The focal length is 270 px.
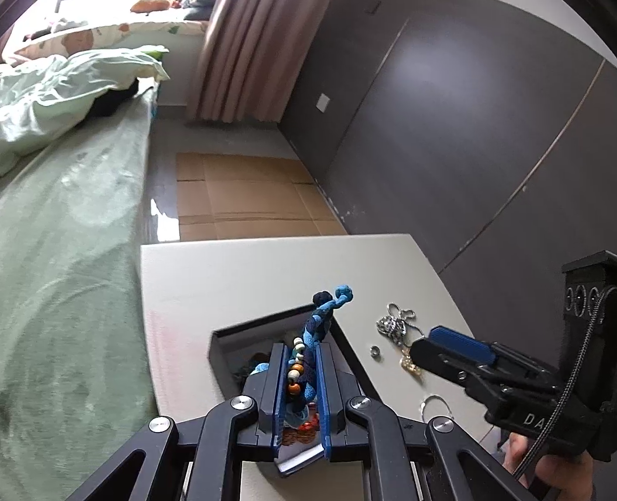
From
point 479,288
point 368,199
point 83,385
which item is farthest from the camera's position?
point 368,199

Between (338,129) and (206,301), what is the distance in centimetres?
113.2

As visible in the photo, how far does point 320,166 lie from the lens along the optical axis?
4.298ft

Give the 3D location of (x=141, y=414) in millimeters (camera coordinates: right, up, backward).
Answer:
(-135, -128, -155)

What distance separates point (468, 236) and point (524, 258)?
18.8 cm

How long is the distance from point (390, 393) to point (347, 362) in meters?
0.094

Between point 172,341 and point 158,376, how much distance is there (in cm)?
3.5

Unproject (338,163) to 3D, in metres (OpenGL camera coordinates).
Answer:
(0.137, 0.403, -1.189)

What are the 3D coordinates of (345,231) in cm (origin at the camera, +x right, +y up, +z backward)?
(16.2, 8.2, -116.1)

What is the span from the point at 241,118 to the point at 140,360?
1559 mm

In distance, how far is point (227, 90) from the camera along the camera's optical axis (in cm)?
126.3

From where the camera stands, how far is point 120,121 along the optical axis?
1.371 ft

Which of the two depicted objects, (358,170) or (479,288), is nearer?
(479,288)

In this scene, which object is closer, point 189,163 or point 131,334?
point 131,334

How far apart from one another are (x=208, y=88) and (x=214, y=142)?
322 mm

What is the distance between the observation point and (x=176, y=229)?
0.843 metres

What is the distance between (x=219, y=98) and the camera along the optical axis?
126.4 centimetres

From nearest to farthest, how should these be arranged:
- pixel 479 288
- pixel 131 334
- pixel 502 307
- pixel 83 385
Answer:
1. pixel 83 385
2. pixel 131 334
3. pixel 502 307
4. pixel 479 288

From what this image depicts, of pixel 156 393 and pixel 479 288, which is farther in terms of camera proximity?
pixel 479 288

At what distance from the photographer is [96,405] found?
0.138 meters

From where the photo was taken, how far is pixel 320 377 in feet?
0.295

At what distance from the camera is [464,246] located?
70.2 cm

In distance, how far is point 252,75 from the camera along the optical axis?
1237mm
